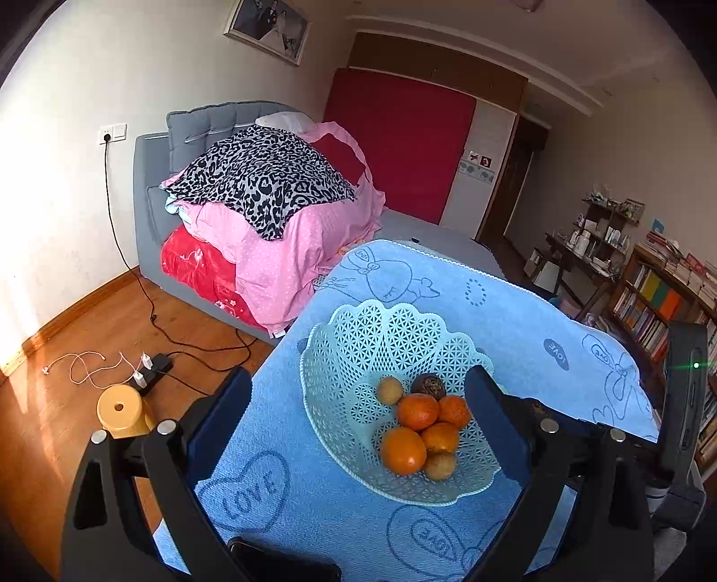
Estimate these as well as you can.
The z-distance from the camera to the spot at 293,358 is 28.6 cm.
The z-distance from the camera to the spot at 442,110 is 270.5 cm.
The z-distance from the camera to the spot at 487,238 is 422.9 cm.
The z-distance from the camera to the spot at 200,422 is 7.0 cm.
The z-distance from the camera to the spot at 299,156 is 125.9 cm.
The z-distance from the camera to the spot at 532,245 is 366.7 cm.
